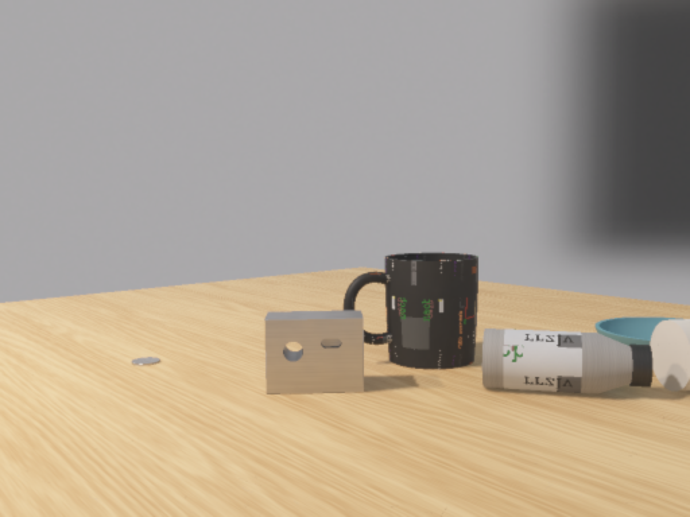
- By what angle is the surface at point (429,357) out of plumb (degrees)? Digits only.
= 4
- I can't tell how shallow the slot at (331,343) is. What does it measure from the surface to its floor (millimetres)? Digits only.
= 7
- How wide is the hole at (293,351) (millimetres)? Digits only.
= 15
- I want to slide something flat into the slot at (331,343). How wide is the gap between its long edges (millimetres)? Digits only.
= 7
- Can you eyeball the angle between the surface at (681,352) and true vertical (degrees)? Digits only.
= 0
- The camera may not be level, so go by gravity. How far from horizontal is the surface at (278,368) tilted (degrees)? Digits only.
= 90
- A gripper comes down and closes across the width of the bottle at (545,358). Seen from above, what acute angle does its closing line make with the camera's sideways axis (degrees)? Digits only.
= 74
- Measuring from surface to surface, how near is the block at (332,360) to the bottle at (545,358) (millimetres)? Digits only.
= 86
